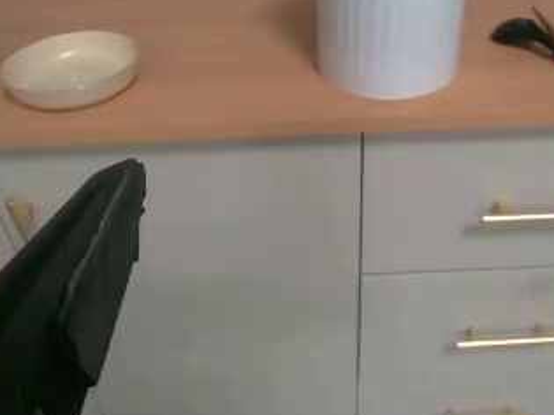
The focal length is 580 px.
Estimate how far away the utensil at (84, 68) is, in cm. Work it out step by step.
True size ~ 12.7 cm
Edges: (2, 80), (138, 61)
Size in pixels = sqrt((138 - 2)**2 + (80 - 61)**2) = 137 px
Depth = focal length * true size / size in pixels = 580 * 12.7 / 137 = 53.8 cm
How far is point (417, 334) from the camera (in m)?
0.759
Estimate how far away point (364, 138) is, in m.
0.539
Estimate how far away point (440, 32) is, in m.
0.502
